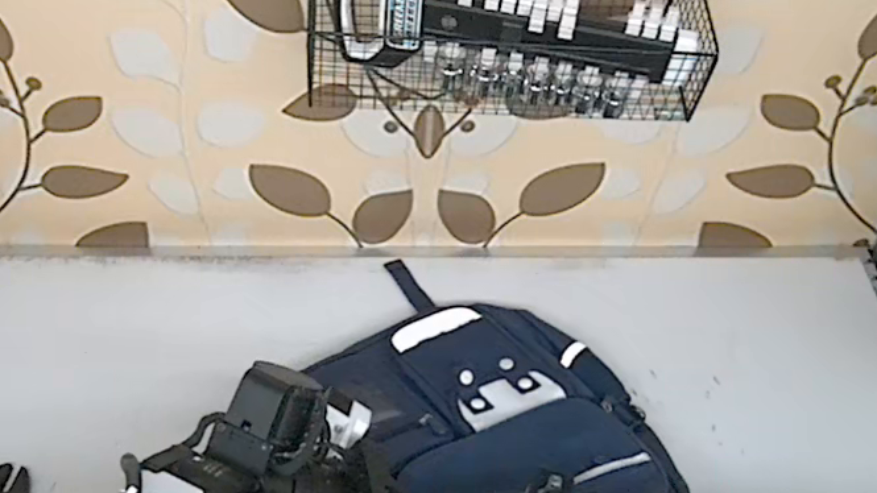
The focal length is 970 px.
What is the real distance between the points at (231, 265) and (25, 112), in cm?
29.9
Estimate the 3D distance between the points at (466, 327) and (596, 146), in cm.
28.1
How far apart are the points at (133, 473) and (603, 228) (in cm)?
79.9
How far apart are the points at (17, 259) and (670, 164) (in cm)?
81.9
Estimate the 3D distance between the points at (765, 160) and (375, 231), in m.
0.474
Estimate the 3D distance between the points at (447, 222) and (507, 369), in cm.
28.7
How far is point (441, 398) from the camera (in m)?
0.986
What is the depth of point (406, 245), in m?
1.269
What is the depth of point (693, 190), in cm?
119.9
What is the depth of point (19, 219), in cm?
123.8
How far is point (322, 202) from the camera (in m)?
1.215
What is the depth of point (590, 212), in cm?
121.9
